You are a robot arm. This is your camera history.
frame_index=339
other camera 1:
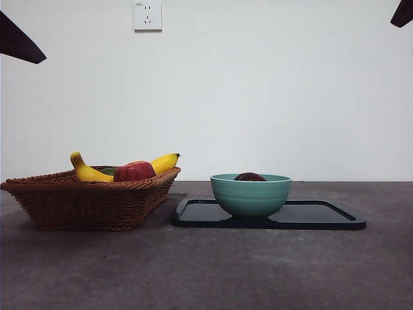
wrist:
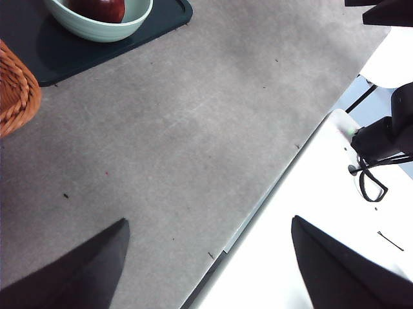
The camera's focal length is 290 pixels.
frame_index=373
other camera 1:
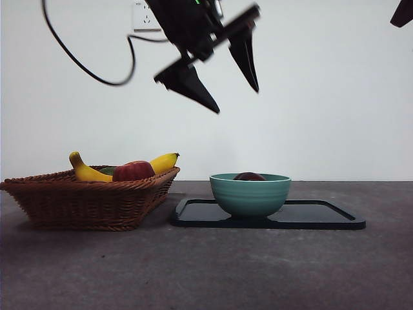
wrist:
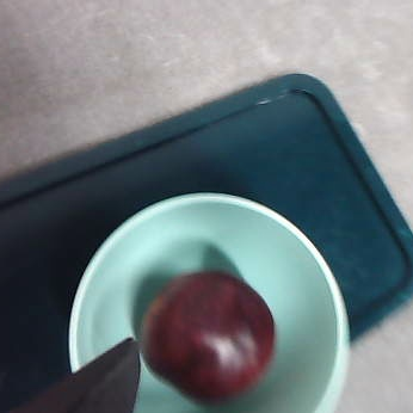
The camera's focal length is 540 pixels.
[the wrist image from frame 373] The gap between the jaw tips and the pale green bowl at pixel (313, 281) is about 0.15 m.
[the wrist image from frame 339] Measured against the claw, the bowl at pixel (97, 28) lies left.
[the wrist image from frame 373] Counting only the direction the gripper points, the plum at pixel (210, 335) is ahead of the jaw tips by 0.11 m.
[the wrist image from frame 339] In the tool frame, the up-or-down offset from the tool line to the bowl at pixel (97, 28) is 0.09 m up.
